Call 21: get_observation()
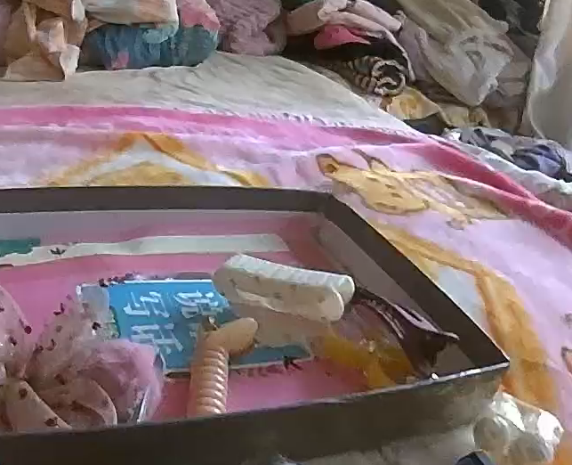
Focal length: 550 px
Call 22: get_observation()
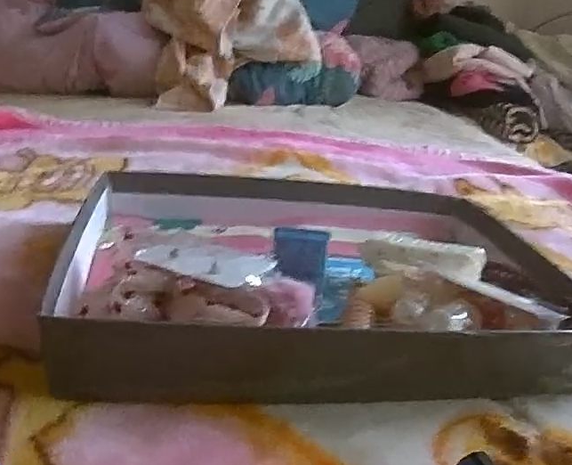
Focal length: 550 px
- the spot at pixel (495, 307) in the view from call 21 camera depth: 15.6 inches
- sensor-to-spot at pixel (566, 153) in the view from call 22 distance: 64.4 inches
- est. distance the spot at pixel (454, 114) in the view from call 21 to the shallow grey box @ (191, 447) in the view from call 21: 69.8 inches
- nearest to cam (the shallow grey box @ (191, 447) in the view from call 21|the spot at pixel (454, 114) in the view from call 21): the shallow grey box @ (191, 447) in the view from call 21
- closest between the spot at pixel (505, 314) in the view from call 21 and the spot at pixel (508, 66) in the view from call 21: the spot at pixel (505, 314) in the view from call 21
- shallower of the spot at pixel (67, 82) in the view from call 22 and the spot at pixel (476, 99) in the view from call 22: the spot at pixel (67, 82) in the view from call 22
